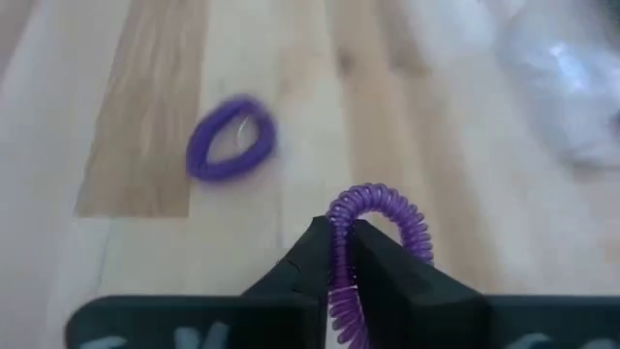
The photo places the surface at (585, 81) at a depth of 0.28 m.
The photo places the surface at (126, 39) at a depth of 0.17 m.
Seen from the camera, of the surface at (417, 86) and the surface at (354, 318) the further one is the surface at (417, 86).
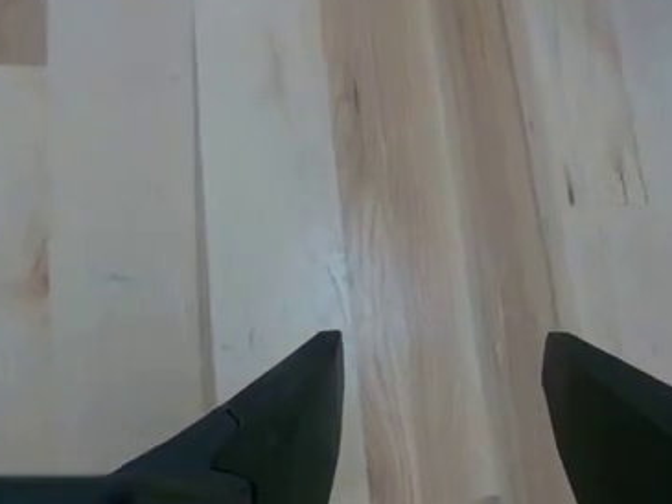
The photo places the surface at (253, 298) at a depth of 0.19 m.
The photo places the surface at (499, 19) at a depth of 0.23 m.
Seen from the camera, of the surface at (496, 85) and the surface at (289, 273) the further one is the surface at (496, 85).
